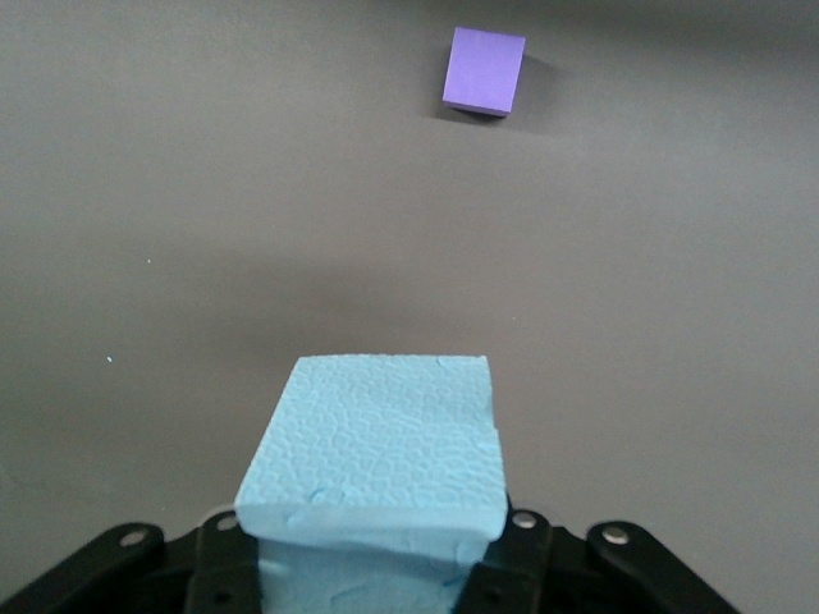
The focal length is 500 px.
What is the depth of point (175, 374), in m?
0.622
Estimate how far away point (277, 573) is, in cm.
10.4
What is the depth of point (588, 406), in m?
0.558
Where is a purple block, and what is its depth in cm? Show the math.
Pixel: (484, 58)
Edge pixels: (448, 65), (517, 77)
Span in pixels = √((517 - 448)² + (77 - 65)²) = 70 px
True span ≈ 6.0 cm
Distance from the camera = focal length × true span / span in pixels = 500 × 6.0 / 70 = 42.9 cm
